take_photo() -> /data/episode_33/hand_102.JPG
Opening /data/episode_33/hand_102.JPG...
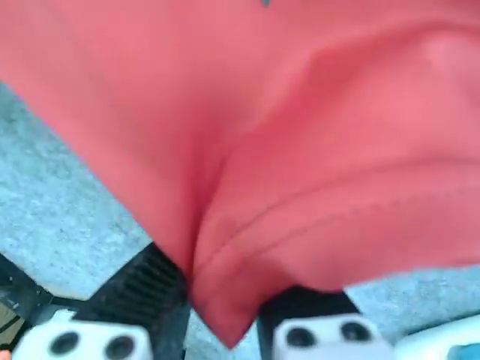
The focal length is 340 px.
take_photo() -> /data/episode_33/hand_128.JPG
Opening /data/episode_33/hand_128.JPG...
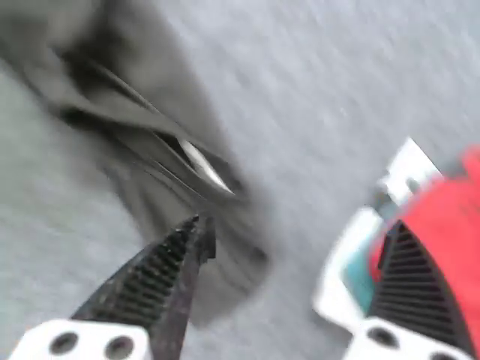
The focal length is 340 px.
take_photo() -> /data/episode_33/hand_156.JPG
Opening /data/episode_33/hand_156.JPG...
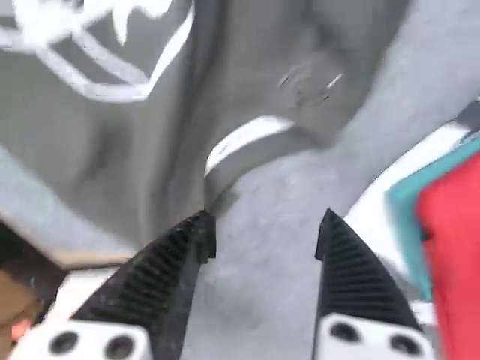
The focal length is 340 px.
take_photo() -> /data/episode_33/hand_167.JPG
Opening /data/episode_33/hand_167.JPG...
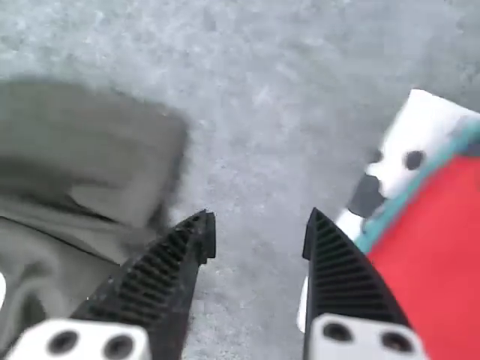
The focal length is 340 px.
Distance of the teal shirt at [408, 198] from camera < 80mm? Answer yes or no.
No

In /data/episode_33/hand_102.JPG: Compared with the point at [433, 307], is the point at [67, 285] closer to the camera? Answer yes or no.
No

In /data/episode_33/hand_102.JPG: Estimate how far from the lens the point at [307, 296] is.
90mm

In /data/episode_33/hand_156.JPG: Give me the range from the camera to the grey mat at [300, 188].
225mm

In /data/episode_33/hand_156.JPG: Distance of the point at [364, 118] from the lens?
201mm

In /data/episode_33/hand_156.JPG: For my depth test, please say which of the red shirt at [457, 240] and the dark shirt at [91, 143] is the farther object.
The dark shirt

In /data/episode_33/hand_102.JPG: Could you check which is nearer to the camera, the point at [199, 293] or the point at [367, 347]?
The point at [367, 347]

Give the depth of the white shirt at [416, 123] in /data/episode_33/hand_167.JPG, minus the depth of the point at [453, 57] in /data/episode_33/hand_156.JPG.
-28mm

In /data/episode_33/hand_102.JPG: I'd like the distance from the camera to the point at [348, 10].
99mm

